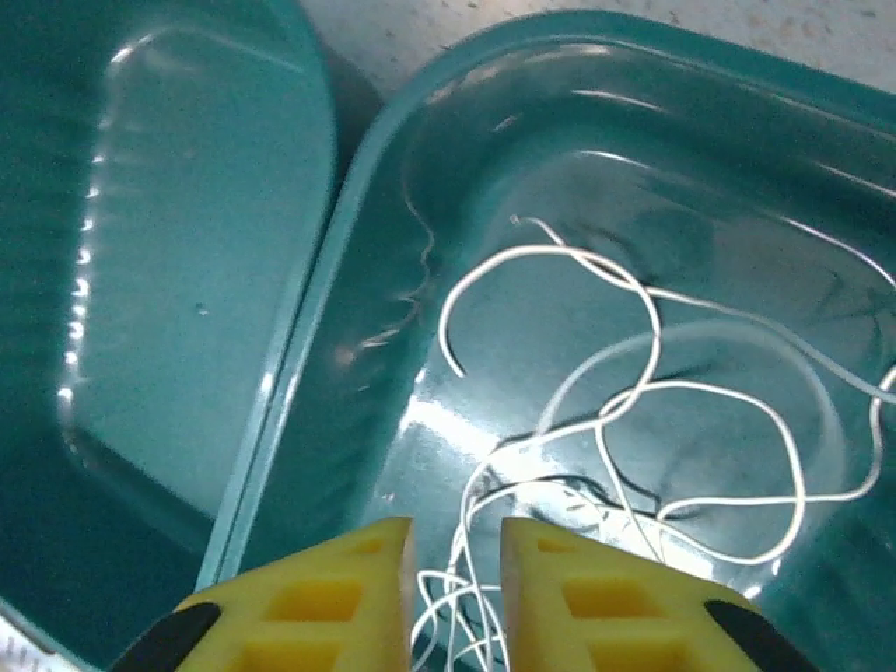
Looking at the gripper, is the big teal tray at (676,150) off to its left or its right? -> Right.
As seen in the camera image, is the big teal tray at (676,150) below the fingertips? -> No.
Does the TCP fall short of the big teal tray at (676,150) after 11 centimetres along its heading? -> No.
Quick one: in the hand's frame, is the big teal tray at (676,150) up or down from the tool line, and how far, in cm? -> Up by 5.3 centimetres.
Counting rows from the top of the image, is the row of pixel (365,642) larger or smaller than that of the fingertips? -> Larger.
